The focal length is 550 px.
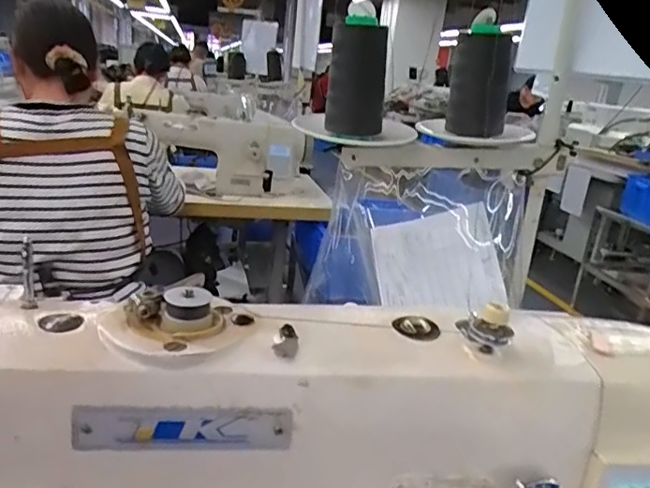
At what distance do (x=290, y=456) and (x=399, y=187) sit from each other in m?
0.379

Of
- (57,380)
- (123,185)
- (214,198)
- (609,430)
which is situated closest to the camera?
(57,380)

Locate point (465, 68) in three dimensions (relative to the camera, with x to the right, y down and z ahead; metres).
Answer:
(0.144, -0.179, 0.560)

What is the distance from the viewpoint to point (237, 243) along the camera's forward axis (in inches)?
101.47

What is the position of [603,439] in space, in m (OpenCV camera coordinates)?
(0.165, 0.116, 0.325)

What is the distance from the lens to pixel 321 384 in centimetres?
28.8

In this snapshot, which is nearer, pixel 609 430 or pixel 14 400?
pixel 14 400

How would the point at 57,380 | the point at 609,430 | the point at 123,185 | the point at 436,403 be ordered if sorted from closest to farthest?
1. the point at 57,380
2. the point at 436,403
3. the point at 609,430
4. the point at 123,185

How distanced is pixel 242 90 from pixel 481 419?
176.7cm

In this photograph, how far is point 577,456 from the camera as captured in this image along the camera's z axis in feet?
1.054

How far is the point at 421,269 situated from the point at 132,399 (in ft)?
1.489

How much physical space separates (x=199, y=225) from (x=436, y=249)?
1.019 metres

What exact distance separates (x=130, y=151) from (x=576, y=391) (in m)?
0.969

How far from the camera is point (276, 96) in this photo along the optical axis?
6.193 ft

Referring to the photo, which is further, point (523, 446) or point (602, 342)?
point (602, 342)

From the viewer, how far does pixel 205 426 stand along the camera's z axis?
0.277 m

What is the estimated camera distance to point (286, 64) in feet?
6.209

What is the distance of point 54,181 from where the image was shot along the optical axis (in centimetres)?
103.2

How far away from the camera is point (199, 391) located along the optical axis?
274mm

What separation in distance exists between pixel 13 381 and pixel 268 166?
1316 millimetres

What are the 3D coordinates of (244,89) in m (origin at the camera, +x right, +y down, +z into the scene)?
(-0.284, -0.549, 1.938)

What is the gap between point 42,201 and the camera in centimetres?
104.3

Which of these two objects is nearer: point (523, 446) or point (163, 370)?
point (163, 370)
